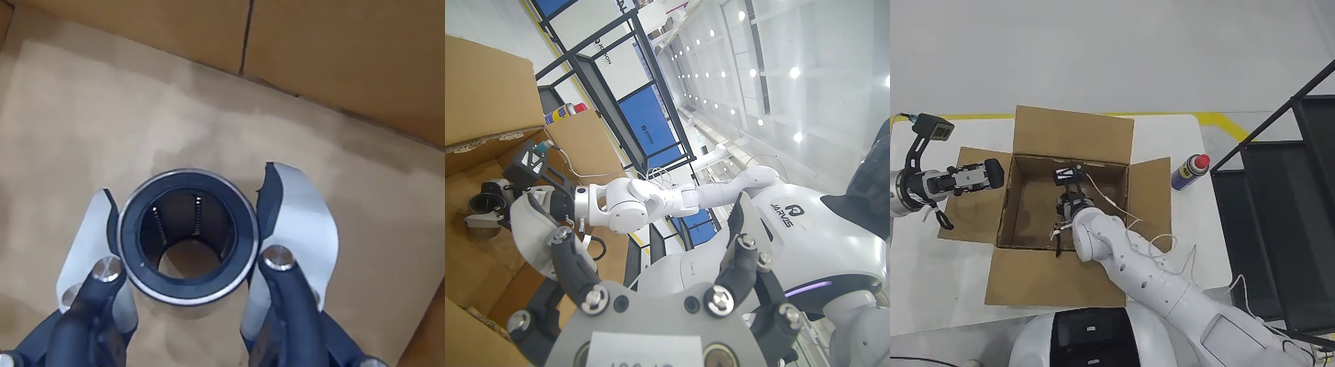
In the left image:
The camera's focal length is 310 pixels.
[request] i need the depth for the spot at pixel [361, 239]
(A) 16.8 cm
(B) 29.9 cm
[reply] A
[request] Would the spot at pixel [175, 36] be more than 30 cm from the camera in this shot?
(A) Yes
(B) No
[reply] B
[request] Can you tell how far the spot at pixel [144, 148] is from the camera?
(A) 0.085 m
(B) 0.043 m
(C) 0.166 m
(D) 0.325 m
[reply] C
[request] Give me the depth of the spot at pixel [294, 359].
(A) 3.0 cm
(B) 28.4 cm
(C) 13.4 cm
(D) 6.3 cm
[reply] D
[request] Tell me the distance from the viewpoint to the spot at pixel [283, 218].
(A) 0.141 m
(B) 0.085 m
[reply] B
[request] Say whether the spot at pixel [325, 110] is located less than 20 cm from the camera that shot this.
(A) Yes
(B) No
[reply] A
